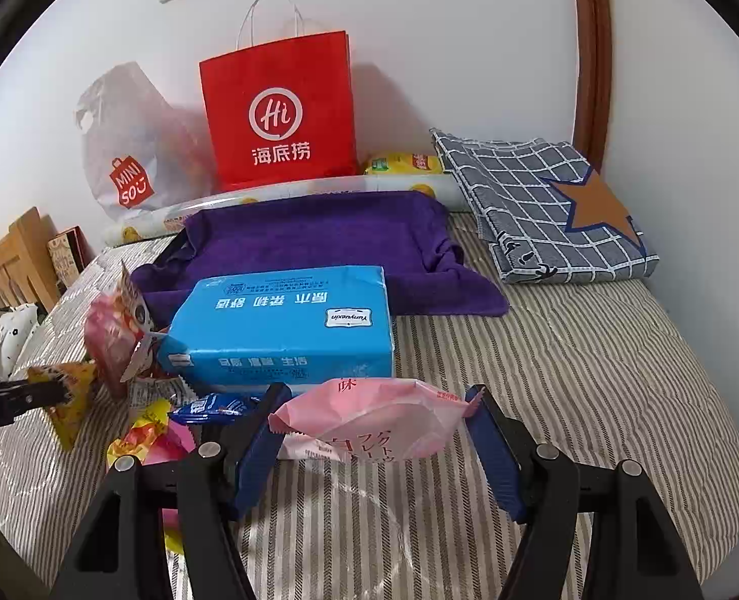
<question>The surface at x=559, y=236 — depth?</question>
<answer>It's 31.8cm away.</answer>
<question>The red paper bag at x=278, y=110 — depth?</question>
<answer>It's 38.3cm away.</answer>
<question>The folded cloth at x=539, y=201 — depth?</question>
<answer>It's 36.6cm away.</answer>
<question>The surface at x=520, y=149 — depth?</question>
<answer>It's 44.5cm away.</answer>
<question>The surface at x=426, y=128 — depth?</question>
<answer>It's 50.7cm away.</answer>
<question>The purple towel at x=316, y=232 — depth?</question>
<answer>It's 39.0cm away.</answer>
